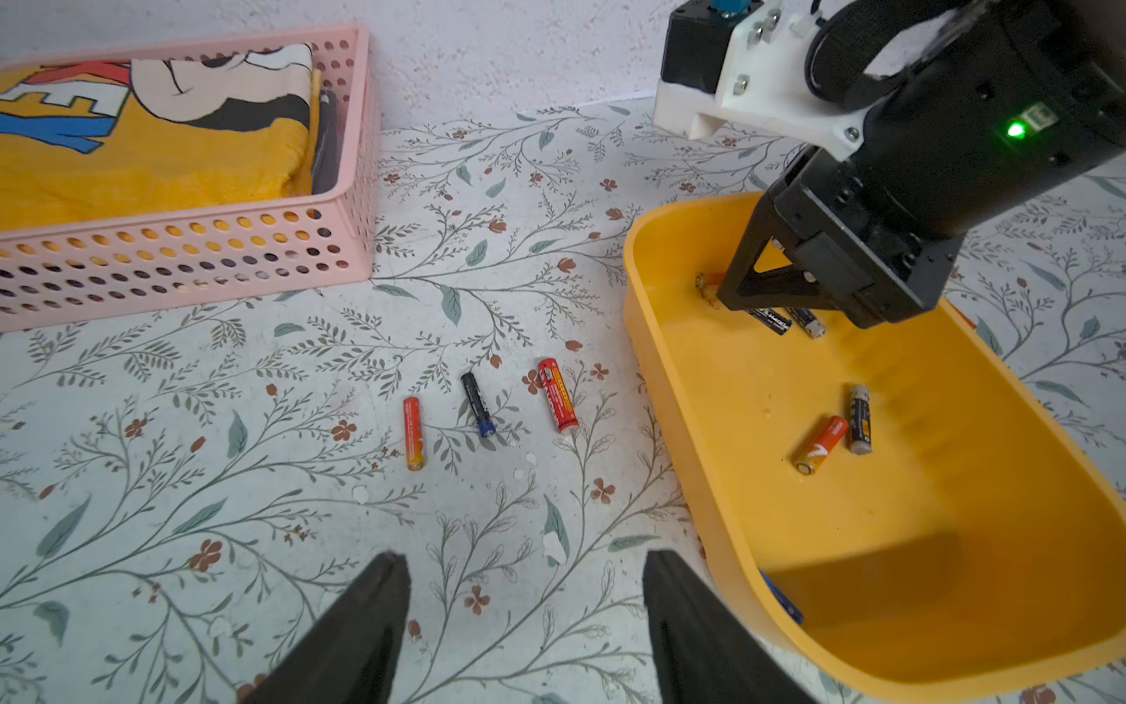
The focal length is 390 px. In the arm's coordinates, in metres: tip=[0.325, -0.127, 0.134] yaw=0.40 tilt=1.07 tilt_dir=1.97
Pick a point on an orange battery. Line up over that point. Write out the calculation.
Orange battery: pixel (811, 458)
Going straight down, the gripper lands at: (538, 604)
Offset right in the image ≈ 0.157 m
Offset up in the image ≈ 0.065 m
Image right, in the arm's axes = (cos(yaw), sin(yaw)) = (cos(0.40), sin(0.40)) = (0.921, 0.389)
Image up, in the arm's axes = (-sin(yaw), cos(yaw)) = (-0.389, 0.921)
Move = offset right × image right + offset up × image up = 0.157 × (0.921, 0.389) + 0.065 × (-0.389, 0.921) = (0.119, 0.121) m
Target = tip + move = (0.325, -0.127) + (0.119, 0.121) = (0.444, -0.006) m
Length of the move = √(0.119² + 0.121²) = 0.170 m
Lined up to begin with (within 0.02 m)? 0.170 ≥ 0.02, so no
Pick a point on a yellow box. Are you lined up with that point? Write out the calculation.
Yellow box: pixel (944, 551)
Going straight down, the gripper lands at: (538, 604)
Offset right in the image ≈ 0.217 m
Offset up in the image ≈ 0.021 m
Image right, in the arm's axes = (cos(yaw), sin(yaw)) = (cos(0.40), sin(0.40)) = (0.921, 0.389)
Image up, in the arm's axes = (-sin(yaw), cos(yaw)) = (-0.389, 0.921)
Move = offset right × image right + offset up × image up = 0.217 × (0.921, 0.389) + 0.021 × (-0.389, 0.921) = (0.192, 0.104) m
Target = tip + move = (0.325, -0.127) + (0.192, 0.104) = (0.517, -0.023) m
Length of the move = √(0.192² + 0.104²) = 0.218 m
Lined up (within 0.02 m)? 0.218 ≥ 0.02, so no
